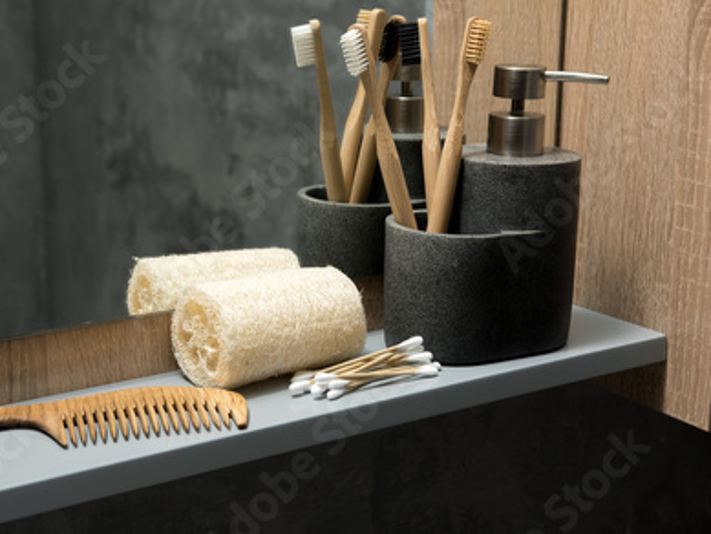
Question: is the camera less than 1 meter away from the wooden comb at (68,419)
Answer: Yes.

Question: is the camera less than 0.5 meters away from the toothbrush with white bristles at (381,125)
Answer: No.

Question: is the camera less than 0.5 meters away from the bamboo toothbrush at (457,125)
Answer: No.

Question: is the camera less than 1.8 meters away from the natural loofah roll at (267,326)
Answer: Yes.

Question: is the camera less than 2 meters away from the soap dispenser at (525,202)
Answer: Yes.

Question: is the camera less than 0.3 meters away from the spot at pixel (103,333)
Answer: No.

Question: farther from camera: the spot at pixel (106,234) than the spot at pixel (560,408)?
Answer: No.

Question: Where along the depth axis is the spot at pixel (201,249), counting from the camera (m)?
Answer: 0.845 meters.

